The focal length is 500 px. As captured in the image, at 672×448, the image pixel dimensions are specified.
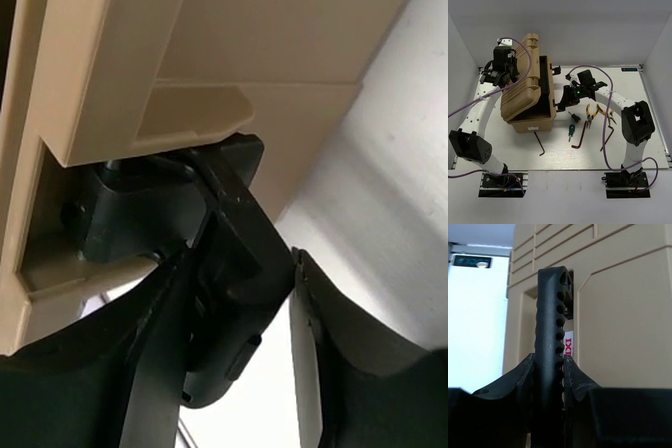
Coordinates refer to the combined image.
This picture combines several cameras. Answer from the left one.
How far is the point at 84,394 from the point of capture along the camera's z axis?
2.46 inches

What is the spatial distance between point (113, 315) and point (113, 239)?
45mm

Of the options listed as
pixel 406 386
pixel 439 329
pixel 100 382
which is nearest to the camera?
pixel 406 386

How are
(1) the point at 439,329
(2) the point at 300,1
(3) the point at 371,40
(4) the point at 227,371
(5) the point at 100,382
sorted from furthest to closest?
1. (1) the point at 439,329
2. (3) the point at 371,40
3. (2) the point at 300,1
4. (4) the point at 227,371
5. (5) the point at 100,382

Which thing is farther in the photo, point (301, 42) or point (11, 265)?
point (301, 42)

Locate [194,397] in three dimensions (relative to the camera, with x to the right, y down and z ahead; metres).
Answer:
(-0.008, 0.048, 0.141)

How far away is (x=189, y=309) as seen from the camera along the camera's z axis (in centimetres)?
14.0

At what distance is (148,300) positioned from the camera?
10.4cm

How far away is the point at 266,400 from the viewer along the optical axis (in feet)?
1.117

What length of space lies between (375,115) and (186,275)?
14.8 centimetres

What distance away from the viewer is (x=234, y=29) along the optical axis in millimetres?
145

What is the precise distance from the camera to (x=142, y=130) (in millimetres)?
126

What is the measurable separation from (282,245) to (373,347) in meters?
0.052

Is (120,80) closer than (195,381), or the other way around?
(120,80)

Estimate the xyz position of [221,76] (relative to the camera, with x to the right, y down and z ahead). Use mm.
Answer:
(-1, -47, 157)

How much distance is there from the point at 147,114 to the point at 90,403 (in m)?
0.084

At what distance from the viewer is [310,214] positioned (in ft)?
0.919

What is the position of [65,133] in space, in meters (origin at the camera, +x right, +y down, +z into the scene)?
(-0.034, -0.020, 0.110)

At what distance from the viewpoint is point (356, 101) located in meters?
0.242

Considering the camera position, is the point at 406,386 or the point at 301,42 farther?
the point at 301,42

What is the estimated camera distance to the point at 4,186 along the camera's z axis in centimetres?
14.1

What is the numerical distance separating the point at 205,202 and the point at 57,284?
0.158 ft
